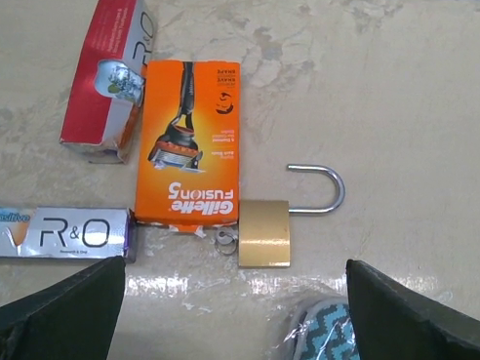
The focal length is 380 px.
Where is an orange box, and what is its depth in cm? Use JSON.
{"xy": [188, 167], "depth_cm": 37.7}
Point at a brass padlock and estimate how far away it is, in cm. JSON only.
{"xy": [262, 238], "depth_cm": 36.9}
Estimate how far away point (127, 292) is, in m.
0.365
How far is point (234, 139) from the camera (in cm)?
38.7
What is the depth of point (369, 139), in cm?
42.1
